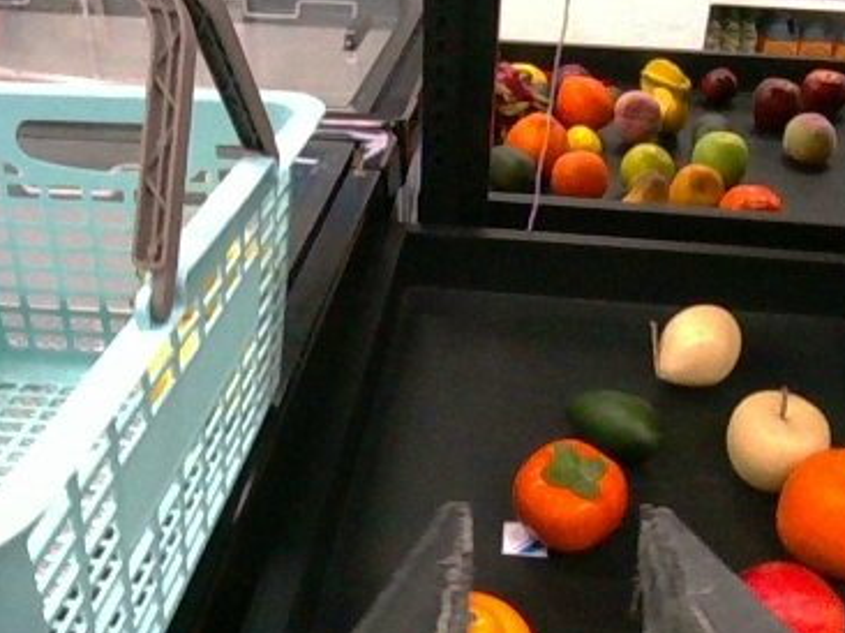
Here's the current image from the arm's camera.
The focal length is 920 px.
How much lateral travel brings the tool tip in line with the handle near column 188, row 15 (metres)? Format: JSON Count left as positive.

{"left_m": 0.108}

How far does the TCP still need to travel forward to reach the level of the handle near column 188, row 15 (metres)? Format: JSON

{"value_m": 0.259}

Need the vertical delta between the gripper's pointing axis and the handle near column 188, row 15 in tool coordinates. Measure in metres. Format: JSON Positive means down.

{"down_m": -0.008}

